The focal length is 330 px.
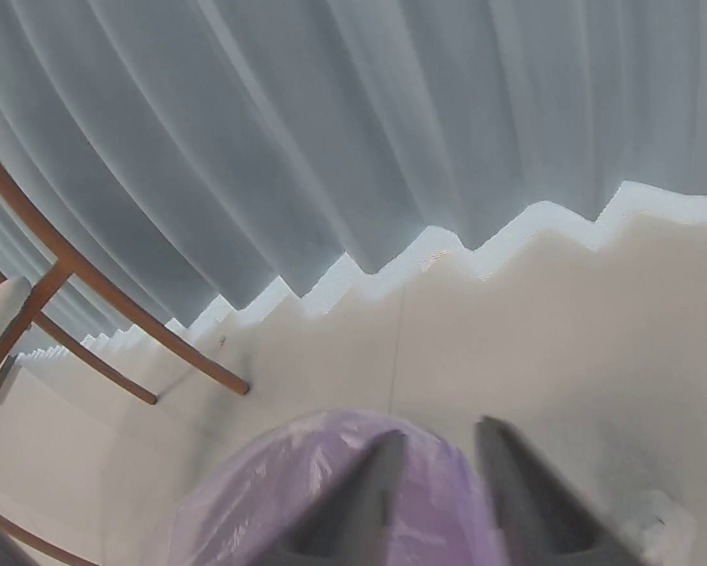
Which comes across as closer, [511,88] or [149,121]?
[511,88]

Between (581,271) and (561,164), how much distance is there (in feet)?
0.588

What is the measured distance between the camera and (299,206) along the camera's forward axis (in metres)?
0.640

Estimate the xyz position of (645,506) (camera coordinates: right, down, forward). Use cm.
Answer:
(26.3, 22.9, 21.0)

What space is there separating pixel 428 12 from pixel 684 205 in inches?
20.22

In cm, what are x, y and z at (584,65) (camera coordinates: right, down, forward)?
(28.3, -28.6, 31.3)

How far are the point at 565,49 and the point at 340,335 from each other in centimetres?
56.0

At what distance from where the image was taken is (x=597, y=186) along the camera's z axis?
42.7 cm

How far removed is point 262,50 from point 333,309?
0.442 meters

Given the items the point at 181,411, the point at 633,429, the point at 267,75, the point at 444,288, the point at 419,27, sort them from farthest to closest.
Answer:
1. the point at 181,411
2. the point at 444,288
3. the point at 267,75
4. the point at 419,27
5. the point at 633,429

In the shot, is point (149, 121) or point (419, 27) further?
point (149, 121)

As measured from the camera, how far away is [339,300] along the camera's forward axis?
25.76 inches

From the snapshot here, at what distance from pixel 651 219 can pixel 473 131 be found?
33.4 cm

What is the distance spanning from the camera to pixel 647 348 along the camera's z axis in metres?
0.302

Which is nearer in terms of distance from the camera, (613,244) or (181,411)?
(613,244)

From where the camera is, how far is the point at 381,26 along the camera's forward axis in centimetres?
35.7

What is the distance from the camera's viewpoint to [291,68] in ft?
1.394

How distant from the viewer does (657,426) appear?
251 millimetres

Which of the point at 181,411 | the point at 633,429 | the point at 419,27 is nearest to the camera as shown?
the point at 633,429

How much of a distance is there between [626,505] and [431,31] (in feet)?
1.904

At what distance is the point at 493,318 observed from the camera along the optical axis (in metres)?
0.452

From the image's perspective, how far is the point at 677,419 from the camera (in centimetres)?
23.9

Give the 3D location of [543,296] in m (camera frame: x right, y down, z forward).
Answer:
(0.267, 0.022, 0.427)
